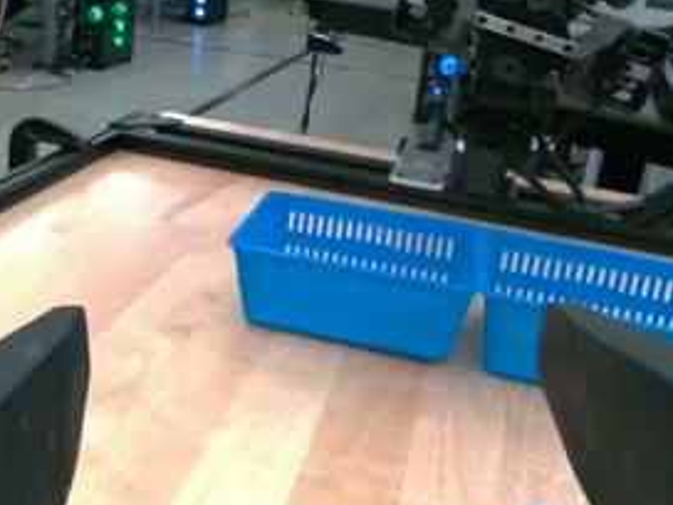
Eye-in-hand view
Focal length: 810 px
width (the blue tray at (x=360, y=273)): 5.5 inches
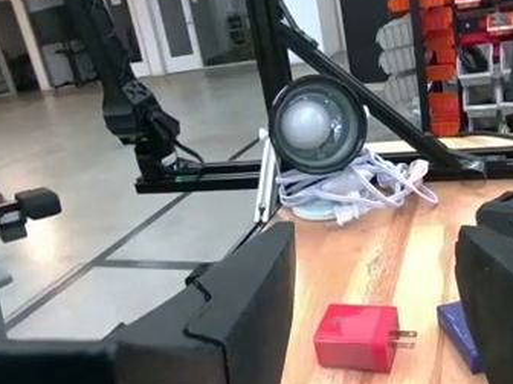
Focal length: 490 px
width (the small red plug block at (x=356, y=336)): 2.4 inches
